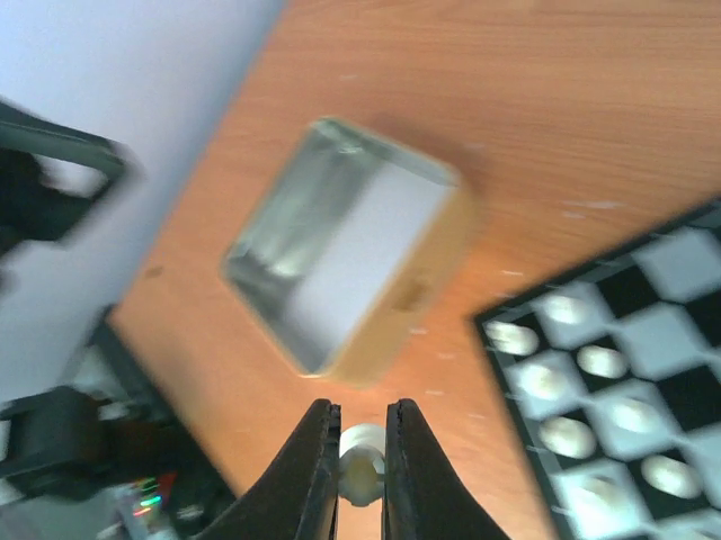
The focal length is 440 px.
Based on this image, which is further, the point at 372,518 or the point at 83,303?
the point at 83,303

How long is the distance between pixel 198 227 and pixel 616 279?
0.49 metres

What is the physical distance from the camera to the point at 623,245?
0.26 meters

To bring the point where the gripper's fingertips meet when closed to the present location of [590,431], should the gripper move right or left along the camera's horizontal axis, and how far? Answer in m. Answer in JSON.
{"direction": "right", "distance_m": 0.124}

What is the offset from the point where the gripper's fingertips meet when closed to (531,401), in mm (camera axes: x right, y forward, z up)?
(100, 165, -46)

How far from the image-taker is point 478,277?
32.6 centimetres

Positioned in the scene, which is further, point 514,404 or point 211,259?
point 211,259

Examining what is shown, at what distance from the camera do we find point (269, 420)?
39.8cm

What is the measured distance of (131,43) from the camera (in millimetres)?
587

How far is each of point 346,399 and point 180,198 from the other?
17.06 inches

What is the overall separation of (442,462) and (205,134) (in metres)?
0.72

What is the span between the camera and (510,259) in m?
0.32

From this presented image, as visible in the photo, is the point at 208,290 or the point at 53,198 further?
the point at 208,290

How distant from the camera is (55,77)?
1.789ft

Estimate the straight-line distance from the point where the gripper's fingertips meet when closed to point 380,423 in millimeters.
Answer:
251

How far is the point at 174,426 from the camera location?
0.47 metres

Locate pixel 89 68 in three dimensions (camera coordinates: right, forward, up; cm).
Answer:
(-35.1, 56.5, 26.0)

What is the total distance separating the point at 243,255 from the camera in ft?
1.43

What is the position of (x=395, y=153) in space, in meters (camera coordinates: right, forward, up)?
(0.030, 0.368, 0.095)

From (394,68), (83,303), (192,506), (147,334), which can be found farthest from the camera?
(83,303)

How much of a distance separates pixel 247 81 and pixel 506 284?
0.51 metres

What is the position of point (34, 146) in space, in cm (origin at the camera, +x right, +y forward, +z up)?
(-11.7, 15.7, 4.4)

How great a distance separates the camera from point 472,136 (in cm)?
37.1

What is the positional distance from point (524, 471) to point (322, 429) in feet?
0.78

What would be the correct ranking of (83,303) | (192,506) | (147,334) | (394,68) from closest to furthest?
(192,506) < (394,68) < (147,334) < (83,303)

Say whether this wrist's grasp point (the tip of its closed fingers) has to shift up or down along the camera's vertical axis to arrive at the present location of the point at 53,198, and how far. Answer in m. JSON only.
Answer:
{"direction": "up", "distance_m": 0.062}
